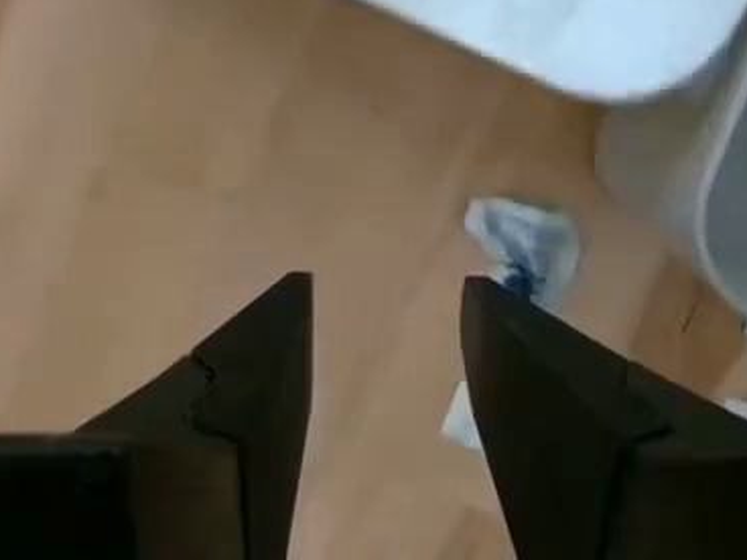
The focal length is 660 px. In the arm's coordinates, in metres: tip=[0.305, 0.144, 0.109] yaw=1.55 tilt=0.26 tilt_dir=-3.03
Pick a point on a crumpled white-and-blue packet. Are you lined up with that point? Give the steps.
Crumpled white-and-blue packet: at (518, 244)
Where the gripper would land: (384, 229)
Offset right in the image: about 0.044 m
Offset up in the image: about -0.005 m
Image right, in the arm's axes = (cos(yaw), sin(yaw)) = (cos(1.55), sin(1.55)) = (0.021, 1.000)
Image up, in the arm's axes = (-sin(yaw), cos(yaw)) = (-1.000, 0.021)
Move = offset right * image right + offset up * image up = 0.044 * (0.021, 1.000) + (-0.005) * (-1.000, 0.021) = (0.006, 0.044) m
New position = tip + move = (0.305, 0.144) + (0.006, 0.044) = (0.311, 0.188) m
Distance to move = sqrt(0.006^2 + 0.044^2) = 0.044 m
Lined up (within 0.02 m)? 0.044 >= 0.02, so no
